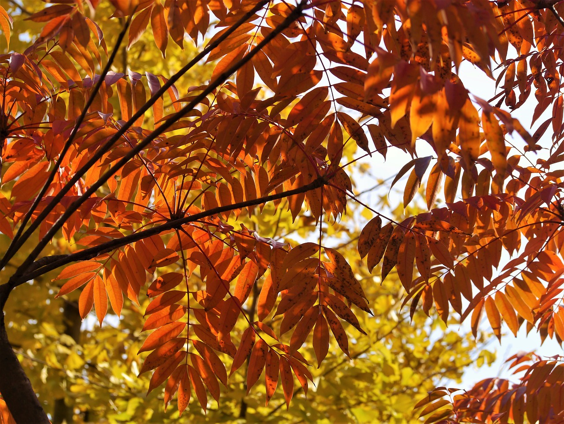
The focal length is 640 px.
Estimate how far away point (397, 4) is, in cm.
66.9
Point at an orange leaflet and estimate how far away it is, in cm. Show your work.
Pixel: (406, 260)
Edge pixels: (405, 290), (409, 232)
Apparent size = sqrt((409 - 405)^2 + (290 - 232)^2) = 58 px
True size: about 8.1 cm
Distance from the camera = focal length * true size / apparent size = 640 * 8.1 / 58 = 89.4 cm
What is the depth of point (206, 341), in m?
0.936
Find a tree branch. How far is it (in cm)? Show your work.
Pixel: (146, 233)
Edge pixels: (0, 287), (324, 181)
Apparent size = sqrt((324 - 0)^2 + (287 - 181)^2) = 341 px
True size: about 42.0 cm
Distance from the camera = focal length * true size / apparent size = 640 * 42.0 / 341 = 78.8 cm
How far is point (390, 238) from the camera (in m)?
0.929
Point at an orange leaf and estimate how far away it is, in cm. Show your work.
Pixel: (469, 133)
Edge pixels: (468, 98), (469, 168)
Apparent size = sqrt((469 - 468)^2 + (168 - 98)^2) = 70 px
True size: about 7.3 cm
Distance from the camera = focal length * true size / apparent size = 640 * 7.3 / 70 = 66.7 cm
